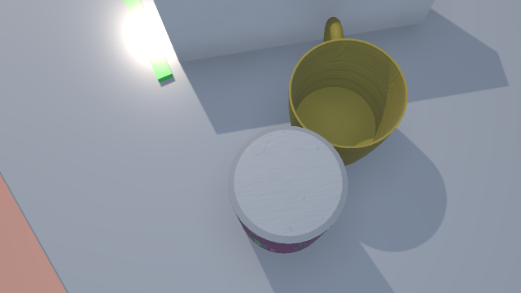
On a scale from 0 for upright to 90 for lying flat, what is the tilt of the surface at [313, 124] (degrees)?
90 degrees

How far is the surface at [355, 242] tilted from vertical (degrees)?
90 degrees

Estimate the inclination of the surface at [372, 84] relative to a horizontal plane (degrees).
85 degrees

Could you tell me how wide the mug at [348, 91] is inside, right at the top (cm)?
8.1 centimetres

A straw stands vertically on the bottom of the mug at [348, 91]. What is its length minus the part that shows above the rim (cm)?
7.4 centimetres

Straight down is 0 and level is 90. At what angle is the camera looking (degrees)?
16 degrees

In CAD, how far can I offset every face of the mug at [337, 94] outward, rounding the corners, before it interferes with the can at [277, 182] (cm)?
0.5 centimetres

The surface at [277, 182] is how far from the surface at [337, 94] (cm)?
15.6 centimetres

